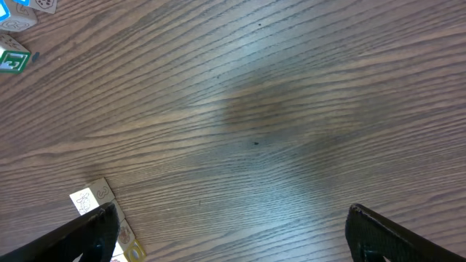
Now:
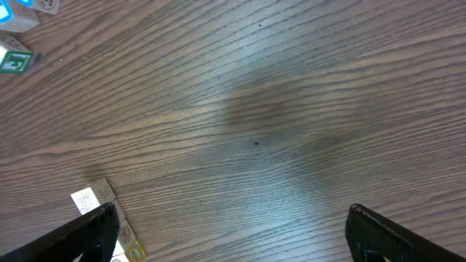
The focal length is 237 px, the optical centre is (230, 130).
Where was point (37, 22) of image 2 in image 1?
[35, 22]
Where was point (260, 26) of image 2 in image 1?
[259, 25]
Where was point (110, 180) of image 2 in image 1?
[109, 181]
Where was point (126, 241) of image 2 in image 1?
[125, 241]
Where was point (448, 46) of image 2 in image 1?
[448, 46]
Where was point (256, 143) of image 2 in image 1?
[256, 143]
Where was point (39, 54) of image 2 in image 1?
[37, 53]
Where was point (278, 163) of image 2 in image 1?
[278, 163]
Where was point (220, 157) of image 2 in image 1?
[220, 157]
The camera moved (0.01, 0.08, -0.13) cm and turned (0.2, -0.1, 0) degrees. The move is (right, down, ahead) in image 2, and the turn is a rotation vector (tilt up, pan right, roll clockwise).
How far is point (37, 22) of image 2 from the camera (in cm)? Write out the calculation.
Match in image 1: (35, 22)
Lens distortion: small
Without the rotation = (35, 22) rotated by (-0.2, 0.1, 0) degrees = (36, 23)
Parallax in x = 36 - 37 = -1 px, too small to triangulate
Depth ≈ 25.9 cm
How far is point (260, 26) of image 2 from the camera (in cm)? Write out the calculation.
Match in image 1: (259, 25)
Lens distortion: small
Without the rotation = (259, 25) rotated by (-0.2, 0.1, 0) degrees = (259, 26)
Parallax in x = 259 - 260 = -1 px, too small to triangulate
Depth ≈ 23.3 cm
